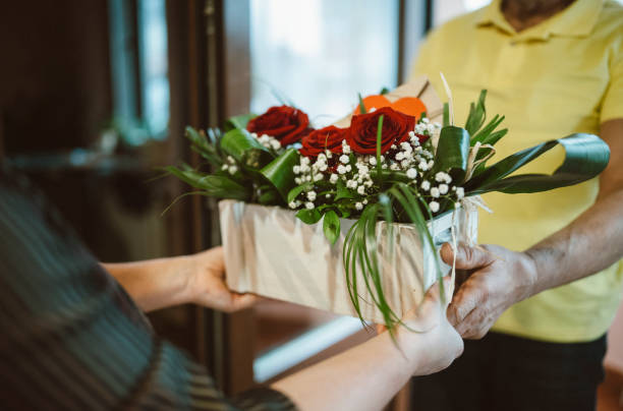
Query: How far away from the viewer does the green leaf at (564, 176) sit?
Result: Maybe 0.630 m.
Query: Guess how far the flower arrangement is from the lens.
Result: Its depth is about 0.653 m.
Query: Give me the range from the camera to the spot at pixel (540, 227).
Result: I'd say 0.925 m.
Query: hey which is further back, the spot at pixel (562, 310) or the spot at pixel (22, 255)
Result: The more distant is the spot at pixel (562, 310).
